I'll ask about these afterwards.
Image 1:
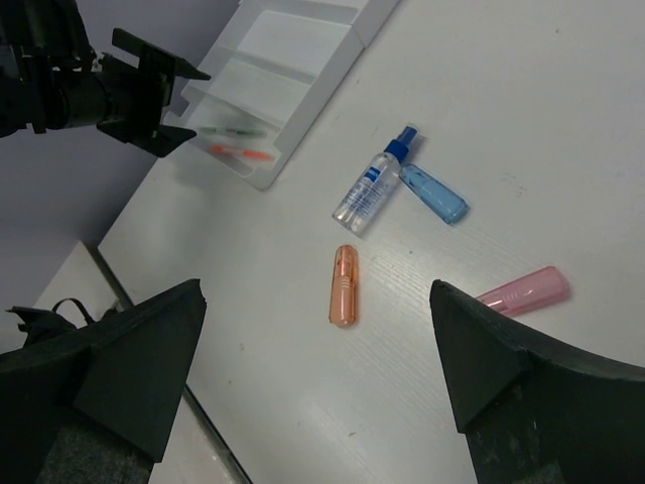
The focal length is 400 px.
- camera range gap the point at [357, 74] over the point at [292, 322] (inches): 3.2
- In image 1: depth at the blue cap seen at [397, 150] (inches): 16.3
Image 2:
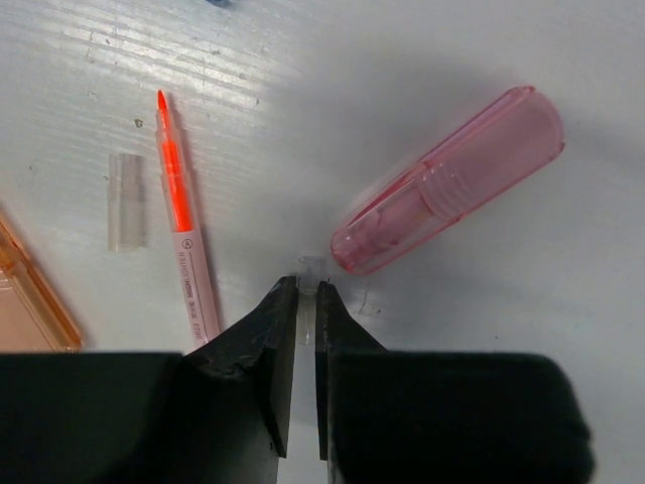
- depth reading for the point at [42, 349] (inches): 5.6
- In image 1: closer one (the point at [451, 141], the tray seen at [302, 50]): point at [451, 141]
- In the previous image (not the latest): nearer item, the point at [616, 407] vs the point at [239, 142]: point at [616, 407]
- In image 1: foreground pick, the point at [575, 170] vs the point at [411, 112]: point at [575, 170]
